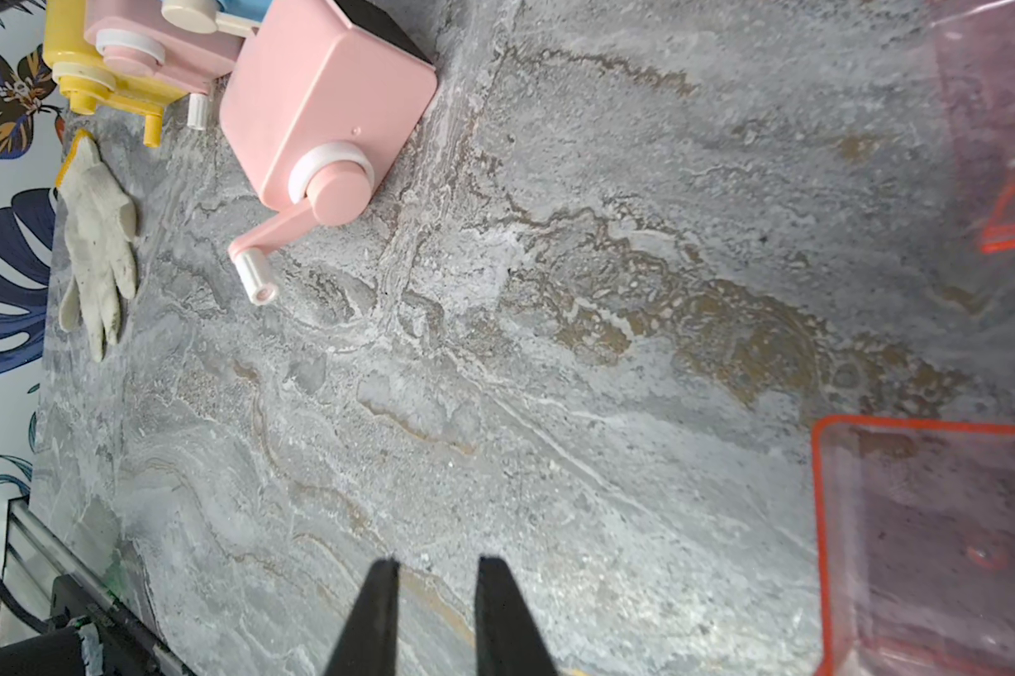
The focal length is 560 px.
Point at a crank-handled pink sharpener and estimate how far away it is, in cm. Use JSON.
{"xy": [326, 92], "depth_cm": 20.8}
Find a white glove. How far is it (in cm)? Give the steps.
Position in the image: (97, 236)
Edge pixels: (96, 143), (99, 360)
Size in pixels = √((99 − 96)² + (360 − 143)²) = 217 px
Physical size ≈ 19.3 cm
Distance from the camera = focal length × physical size / size in pixels = 560 × 19.3 / 217 = 49.8 cm
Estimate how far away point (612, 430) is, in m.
0.170
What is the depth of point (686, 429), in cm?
15.6
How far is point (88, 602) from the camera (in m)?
0.422
